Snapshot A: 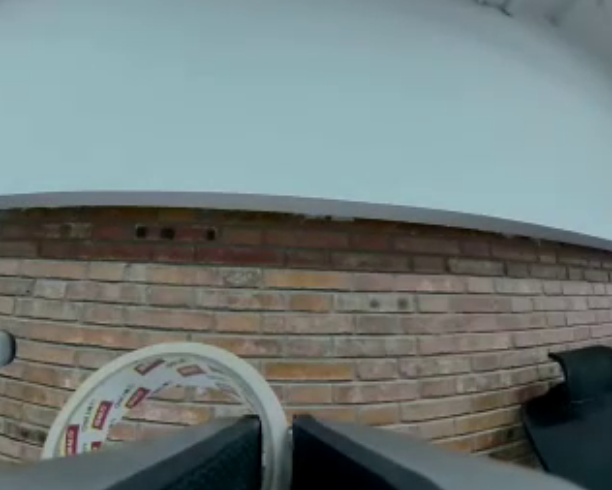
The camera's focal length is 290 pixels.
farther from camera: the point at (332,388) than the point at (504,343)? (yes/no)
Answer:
no
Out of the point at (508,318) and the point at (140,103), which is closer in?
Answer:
point at (140,103)
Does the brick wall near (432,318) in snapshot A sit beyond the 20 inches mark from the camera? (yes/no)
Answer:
yes
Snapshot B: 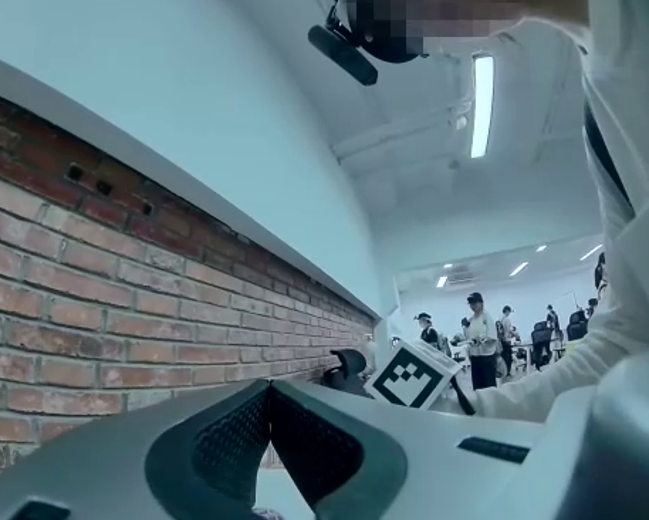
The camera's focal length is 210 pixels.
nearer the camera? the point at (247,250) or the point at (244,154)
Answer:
point at (244,154)
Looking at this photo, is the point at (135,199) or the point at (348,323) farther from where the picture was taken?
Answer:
point at (348,323)
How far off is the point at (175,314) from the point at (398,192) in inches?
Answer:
140.4
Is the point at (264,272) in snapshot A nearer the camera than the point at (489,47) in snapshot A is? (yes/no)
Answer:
yes
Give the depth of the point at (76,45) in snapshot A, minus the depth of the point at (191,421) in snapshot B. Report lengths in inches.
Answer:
30.1
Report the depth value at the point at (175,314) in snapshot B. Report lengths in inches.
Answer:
18.6
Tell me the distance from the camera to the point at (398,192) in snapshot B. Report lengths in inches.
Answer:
134.5
